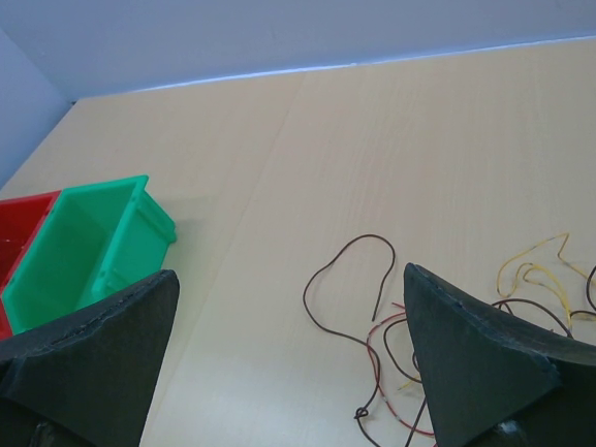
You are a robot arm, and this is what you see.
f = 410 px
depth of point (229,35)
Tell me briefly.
Looks like 0.615 metres.
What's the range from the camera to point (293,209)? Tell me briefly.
0.453 metres.
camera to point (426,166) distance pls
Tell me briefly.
Depth: 0.428 metres.
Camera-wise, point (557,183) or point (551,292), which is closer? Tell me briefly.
Going with point (551,292).
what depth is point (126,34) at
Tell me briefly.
Close to 0.668 metres.
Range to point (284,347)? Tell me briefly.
0.357 metres or so.
